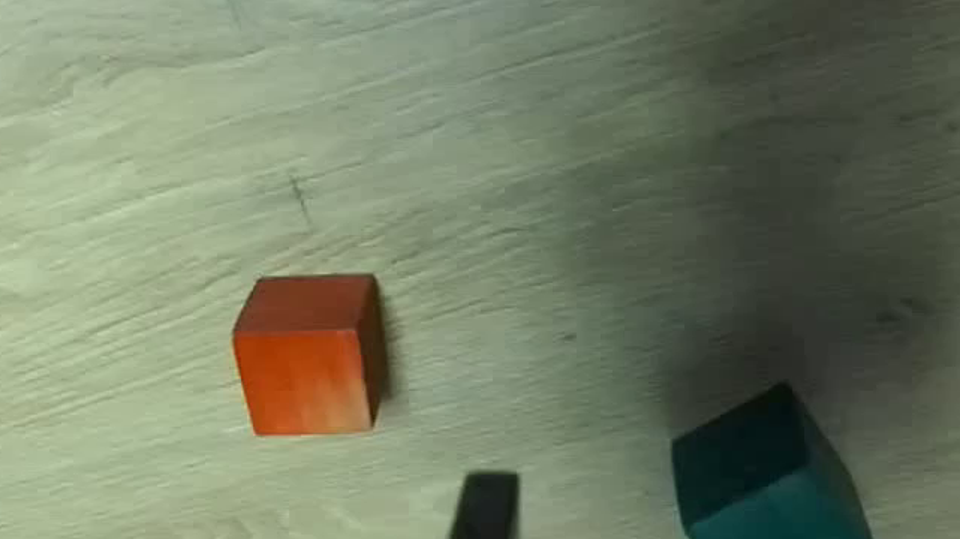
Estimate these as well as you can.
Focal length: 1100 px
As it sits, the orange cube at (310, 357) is three centimetres tall.
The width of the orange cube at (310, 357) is five centimetres.
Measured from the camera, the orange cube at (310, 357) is thirty-four centimetres away.
